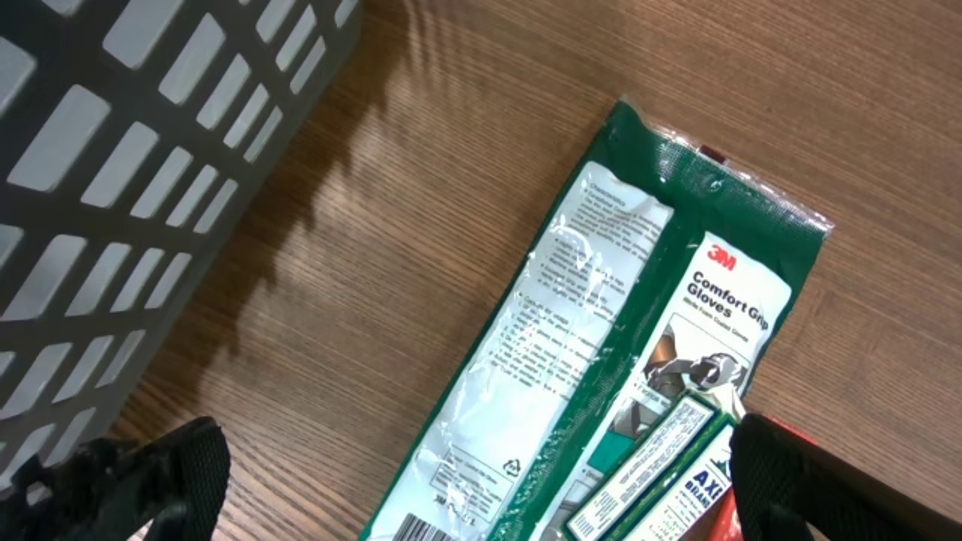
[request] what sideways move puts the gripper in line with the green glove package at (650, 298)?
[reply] Right by 8.2 centimetres.
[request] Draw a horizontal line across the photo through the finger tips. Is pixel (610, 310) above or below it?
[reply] Above.
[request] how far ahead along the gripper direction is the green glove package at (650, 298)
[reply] ~13.9 centimetres.
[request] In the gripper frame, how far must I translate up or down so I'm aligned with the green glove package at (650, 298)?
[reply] Down by 4.5 centimetres.
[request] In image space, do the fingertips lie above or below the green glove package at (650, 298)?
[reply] Below.
